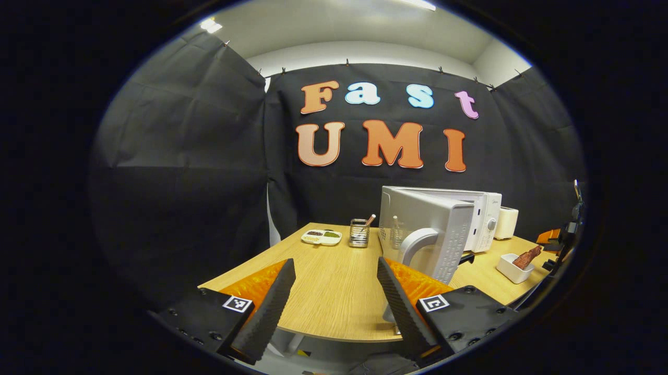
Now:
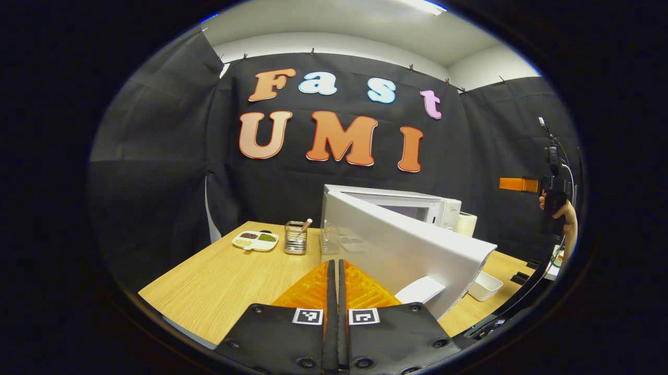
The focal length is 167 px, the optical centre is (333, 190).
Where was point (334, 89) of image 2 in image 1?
[377, 99]
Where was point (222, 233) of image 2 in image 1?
[283, 235]
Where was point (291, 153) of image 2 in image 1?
[348, 160]
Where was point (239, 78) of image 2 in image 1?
[285, 92]
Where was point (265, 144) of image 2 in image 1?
[323, 152]
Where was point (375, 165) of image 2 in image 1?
[424, 167]
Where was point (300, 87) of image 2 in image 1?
[347, 99]
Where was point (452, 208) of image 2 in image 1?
[494, 200]
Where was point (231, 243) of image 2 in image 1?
[300, 239]
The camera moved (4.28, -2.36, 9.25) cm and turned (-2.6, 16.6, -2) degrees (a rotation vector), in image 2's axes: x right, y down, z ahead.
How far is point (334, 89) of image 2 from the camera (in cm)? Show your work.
In image 1: (377, 99)
Lens distortion: too large to triangulate
Depth by eye: about 84.4 cm
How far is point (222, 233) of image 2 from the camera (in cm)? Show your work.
In image 1: (283, 235)
Lens distortion: too large to triangulate
Depth by eye: about 89.1 cm
